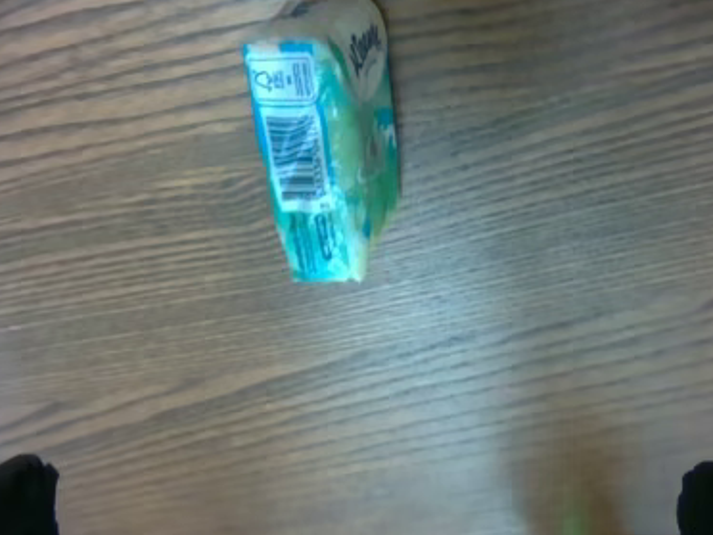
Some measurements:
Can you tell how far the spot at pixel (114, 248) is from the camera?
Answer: About 25.5 centimetres
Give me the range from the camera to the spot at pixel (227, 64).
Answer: About 20.7 centimetres
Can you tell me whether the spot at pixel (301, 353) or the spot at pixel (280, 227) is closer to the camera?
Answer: The spot at pixel (280, 227)
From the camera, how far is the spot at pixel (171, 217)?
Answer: About 24.4 centimetres
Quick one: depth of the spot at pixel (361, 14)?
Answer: About 17.1 centimetres
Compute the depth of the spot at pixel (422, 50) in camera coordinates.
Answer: About 19.7 centimetres
